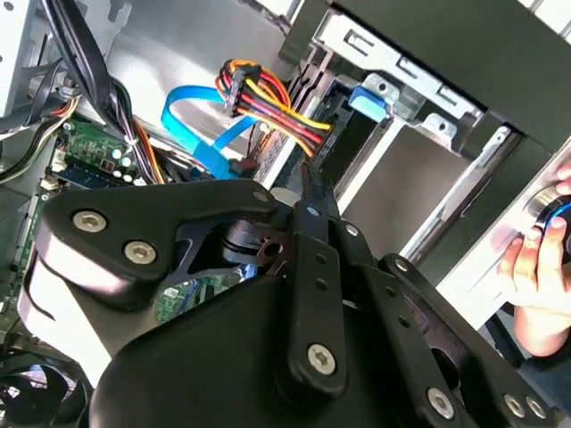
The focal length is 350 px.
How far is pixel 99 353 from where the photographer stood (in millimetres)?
65

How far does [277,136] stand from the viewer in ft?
0.708

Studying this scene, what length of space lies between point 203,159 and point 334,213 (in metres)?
0.056

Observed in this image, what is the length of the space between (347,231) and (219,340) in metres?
0.072

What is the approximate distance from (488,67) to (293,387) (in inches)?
5.60

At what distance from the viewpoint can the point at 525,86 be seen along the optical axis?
0.144 metres

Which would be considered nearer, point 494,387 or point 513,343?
point 494,387

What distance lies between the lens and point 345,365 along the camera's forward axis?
0.222ft

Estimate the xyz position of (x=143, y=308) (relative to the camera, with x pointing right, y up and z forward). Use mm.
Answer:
(-29, -20, 73)

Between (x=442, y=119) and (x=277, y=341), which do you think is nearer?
(x=277, y=341)

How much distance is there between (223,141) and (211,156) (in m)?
0.119

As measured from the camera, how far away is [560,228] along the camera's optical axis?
0.347 metres

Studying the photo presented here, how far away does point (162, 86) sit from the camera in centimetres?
29.7

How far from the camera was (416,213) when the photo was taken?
22.4cm

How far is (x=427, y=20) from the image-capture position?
0.131 metres

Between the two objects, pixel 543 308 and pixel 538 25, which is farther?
pixel 543 308

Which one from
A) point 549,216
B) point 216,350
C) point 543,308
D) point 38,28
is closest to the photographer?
point 216,350

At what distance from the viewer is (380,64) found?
141 millimetres

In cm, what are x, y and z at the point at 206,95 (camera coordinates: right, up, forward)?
(-4.2, 6.3, 19.2)

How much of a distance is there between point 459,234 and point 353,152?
0.066 meters

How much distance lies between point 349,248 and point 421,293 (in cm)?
2.6

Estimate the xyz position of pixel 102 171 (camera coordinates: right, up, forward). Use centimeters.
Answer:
(-15.8, 3.4, 30.5)

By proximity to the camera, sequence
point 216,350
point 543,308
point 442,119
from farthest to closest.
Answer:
point 543,308, point 442,119, point 216,350
